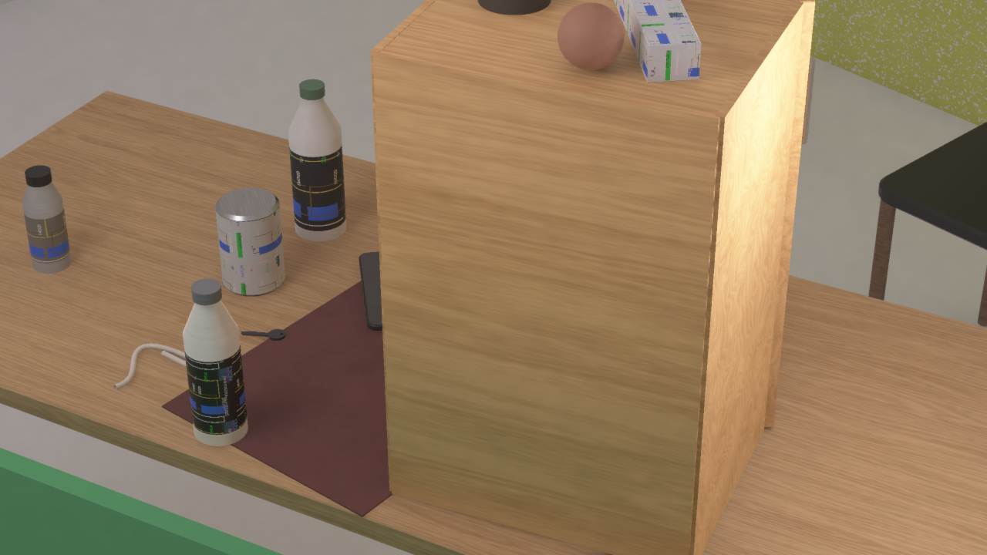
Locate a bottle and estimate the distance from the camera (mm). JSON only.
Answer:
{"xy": [214, 368], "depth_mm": 1896}

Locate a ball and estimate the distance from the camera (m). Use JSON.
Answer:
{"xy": [591, 36], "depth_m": 1.551}

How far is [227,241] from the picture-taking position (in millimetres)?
2157

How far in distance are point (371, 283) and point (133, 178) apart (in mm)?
422

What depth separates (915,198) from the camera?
315.1 cm

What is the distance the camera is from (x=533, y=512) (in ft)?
5.967

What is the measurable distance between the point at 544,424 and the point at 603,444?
0.197 feet

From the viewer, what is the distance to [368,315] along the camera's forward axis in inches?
84.26

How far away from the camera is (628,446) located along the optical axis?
1727 mm

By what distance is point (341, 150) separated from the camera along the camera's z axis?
7.401 feet

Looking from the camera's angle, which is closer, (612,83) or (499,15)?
(612,83)

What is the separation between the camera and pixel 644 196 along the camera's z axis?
5.185ft

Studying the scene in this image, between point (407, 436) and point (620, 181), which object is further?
point (407, 436)

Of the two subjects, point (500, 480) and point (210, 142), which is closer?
point (500, 480)

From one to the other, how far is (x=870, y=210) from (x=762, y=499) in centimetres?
223.9

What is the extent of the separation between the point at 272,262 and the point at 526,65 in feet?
2.188

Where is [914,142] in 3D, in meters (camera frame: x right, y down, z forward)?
(0.966, -0.308, 4.270)

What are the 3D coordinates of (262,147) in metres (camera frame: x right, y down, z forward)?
(-0.310, -0.174, 2.499)

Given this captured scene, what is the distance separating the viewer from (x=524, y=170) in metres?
1.616
